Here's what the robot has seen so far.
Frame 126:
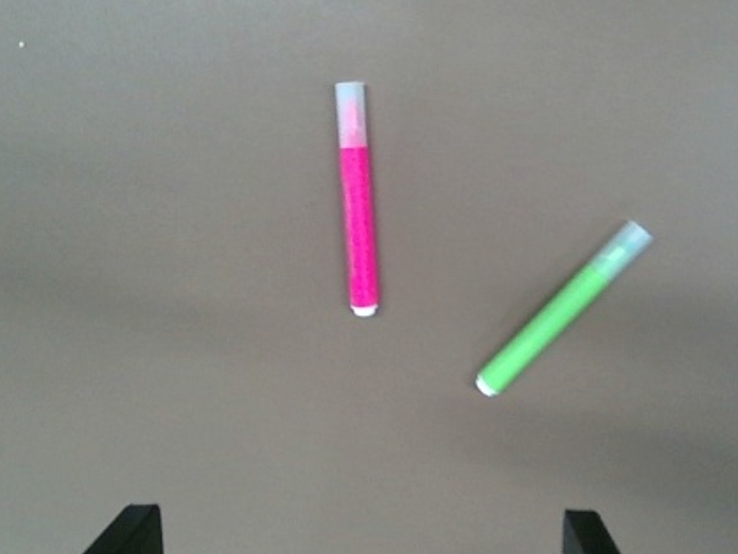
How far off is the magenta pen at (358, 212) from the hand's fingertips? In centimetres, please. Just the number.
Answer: 24.6
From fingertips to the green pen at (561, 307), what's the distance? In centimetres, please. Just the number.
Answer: 24.9
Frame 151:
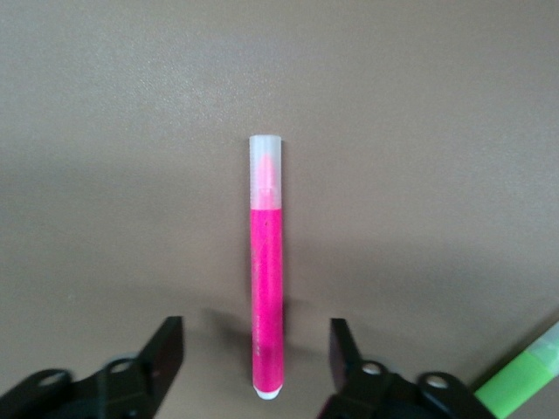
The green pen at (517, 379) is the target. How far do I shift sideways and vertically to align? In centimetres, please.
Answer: 12.6 to the right, then 2.3 down
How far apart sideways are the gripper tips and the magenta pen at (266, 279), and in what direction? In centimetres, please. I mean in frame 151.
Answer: 0.4 to the right
